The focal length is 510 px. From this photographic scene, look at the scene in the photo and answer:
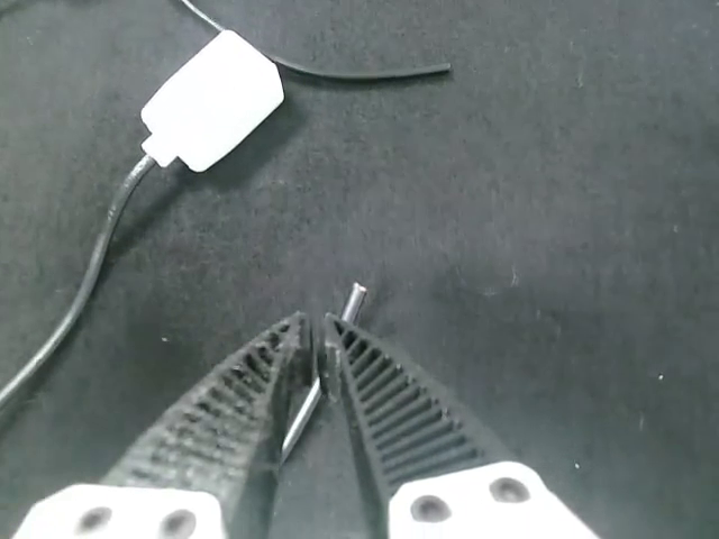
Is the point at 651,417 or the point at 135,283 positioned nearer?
the point at 651,417

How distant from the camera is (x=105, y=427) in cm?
18.4

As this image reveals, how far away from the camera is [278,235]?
0.195m

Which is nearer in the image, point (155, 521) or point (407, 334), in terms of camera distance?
point (155, 521)

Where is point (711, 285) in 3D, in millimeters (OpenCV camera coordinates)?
(126, 8, 179)

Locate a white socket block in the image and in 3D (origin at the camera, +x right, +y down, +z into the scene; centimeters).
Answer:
[215,101], at (-5.1, -5.9, 18.9)

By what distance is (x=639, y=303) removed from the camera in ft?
0.590

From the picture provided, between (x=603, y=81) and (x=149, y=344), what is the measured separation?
0.657 feet

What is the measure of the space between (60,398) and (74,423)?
1.1 centimetres

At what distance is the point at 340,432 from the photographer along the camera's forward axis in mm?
178

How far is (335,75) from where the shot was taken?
0.681ft

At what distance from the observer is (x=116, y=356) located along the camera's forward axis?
0.190 m

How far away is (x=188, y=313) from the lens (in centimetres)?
19.1

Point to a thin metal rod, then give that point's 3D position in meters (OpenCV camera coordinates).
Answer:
(354, 302), at (0.001, 0.015, 0.185)

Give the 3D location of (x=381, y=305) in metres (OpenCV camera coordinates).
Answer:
(0.010, 0.016, 0.186)

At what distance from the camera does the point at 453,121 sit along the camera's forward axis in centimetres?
20.0

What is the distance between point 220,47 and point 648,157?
0.166 metres

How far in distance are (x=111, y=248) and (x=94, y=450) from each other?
0.074m

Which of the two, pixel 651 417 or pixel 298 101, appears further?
pixel 298 101
